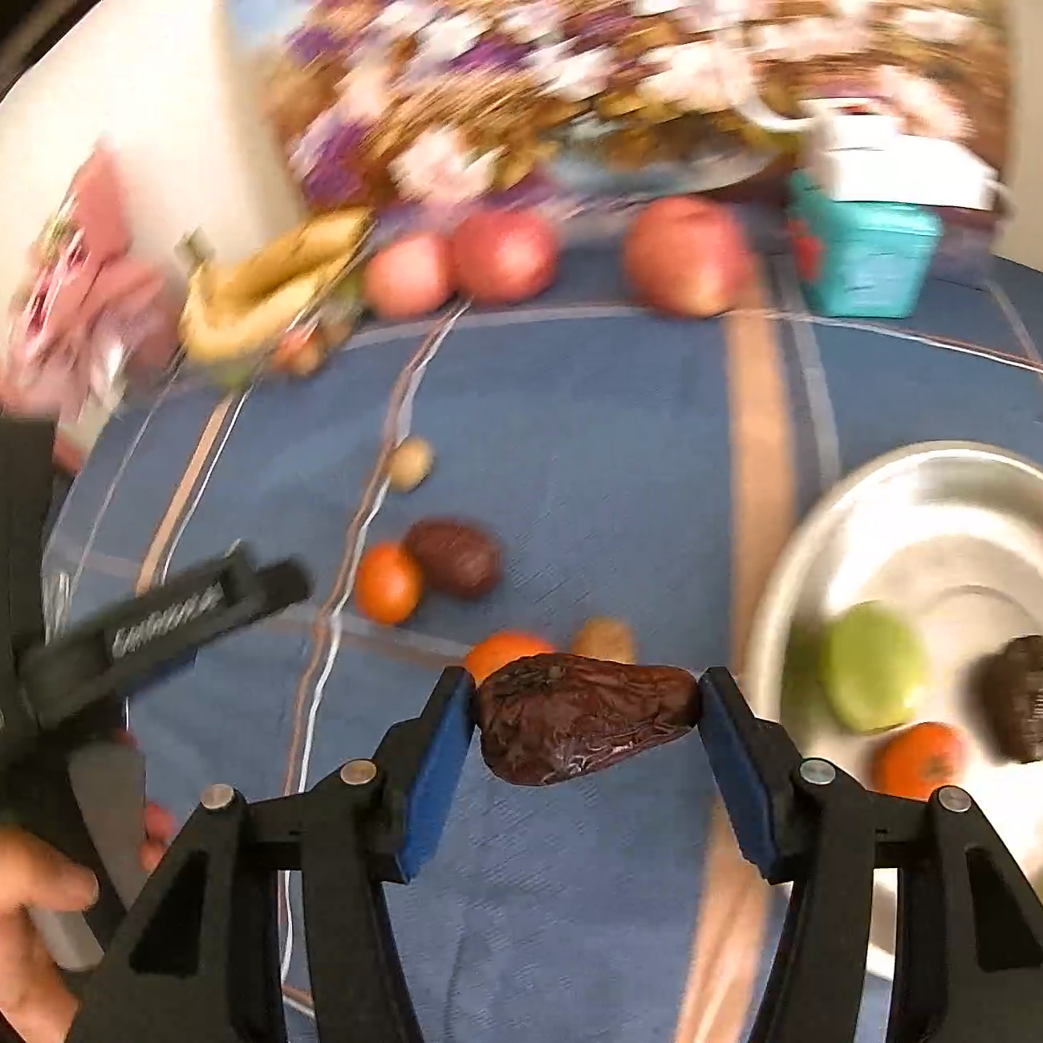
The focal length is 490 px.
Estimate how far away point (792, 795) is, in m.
0.068
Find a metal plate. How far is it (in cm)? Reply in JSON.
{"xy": [946, 498], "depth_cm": 18.4}
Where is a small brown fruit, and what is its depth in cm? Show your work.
Position in the image: (602, 639)
Edge pixels: (574, 633), (635, 642)
Span in the image = √((635 - 574)² + (642 - 633)²) = 62 px
Actual span ≈ 2.3 cm
Depth = focal length × actual span / span in the image = 490 × 2.3 / 62 = 18.2 cm
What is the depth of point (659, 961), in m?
0.139
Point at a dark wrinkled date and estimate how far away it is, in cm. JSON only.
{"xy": [585, 715], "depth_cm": 10.2}
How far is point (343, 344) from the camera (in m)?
0.338
